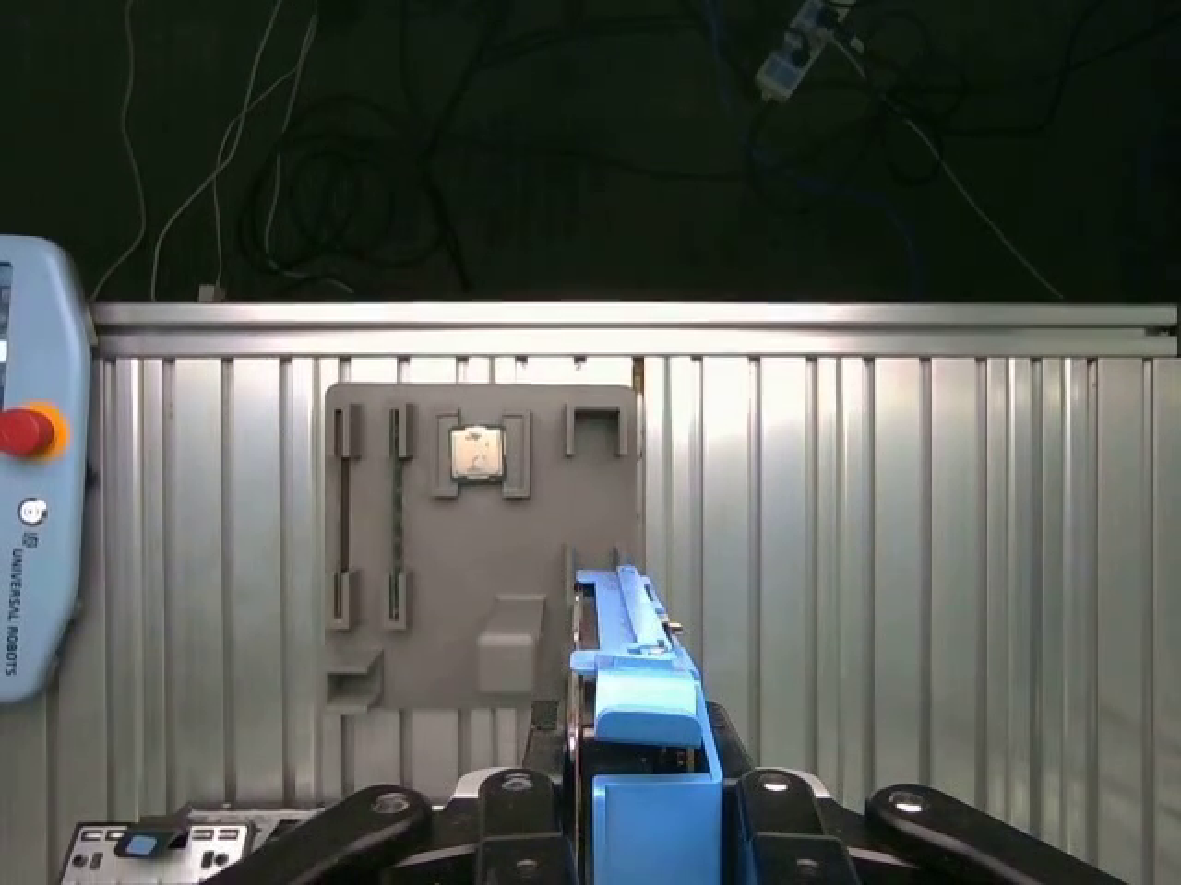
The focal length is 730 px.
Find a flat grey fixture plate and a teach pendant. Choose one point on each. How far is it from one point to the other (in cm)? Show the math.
Flat grey fixture plate: at (537, 555), depth ≈ 48.6 cm
Teach pendant: at (35, 535), depth ≈ 45.2 cm
Gap across the image ≈ 31.2 cm
Depth gap = 48.6 − 45.2 = 3.4 cm
Straight-line distance = √(gap across the image² + depth gap²) = √(31.2² + 3.4²) = 31.4 cm
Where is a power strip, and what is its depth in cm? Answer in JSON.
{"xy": [803, 39], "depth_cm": 131.2}
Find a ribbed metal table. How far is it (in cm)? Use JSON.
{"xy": [923, 555], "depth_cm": 50.1}
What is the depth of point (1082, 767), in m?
0.50
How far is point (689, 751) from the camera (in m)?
0.13
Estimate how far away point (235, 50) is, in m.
1.30
